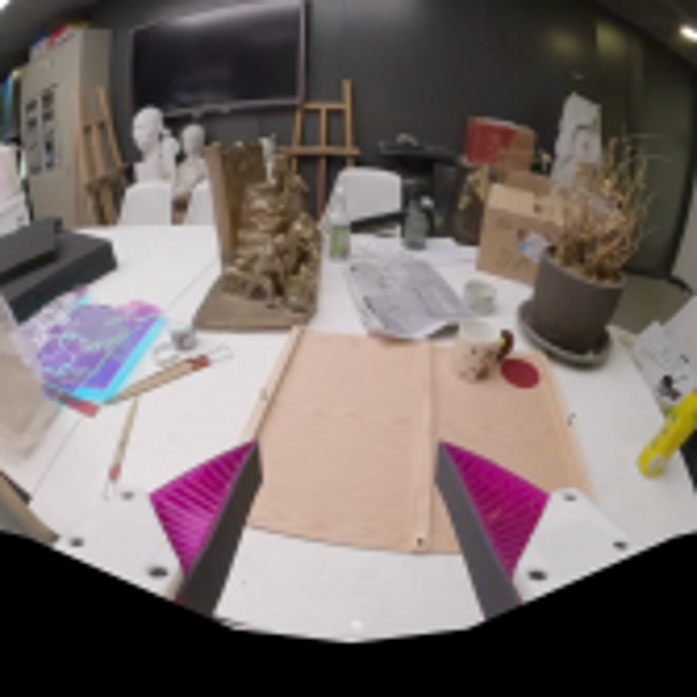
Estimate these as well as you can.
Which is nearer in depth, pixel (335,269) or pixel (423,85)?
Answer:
Pixel (335,269) is closer.
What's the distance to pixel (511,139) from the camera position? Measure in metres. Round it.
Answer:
Roughly 1.8 m from the viewpoint.
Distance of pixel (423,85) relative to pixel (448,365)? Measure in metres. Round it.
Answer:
The distance is about 2.3 m.
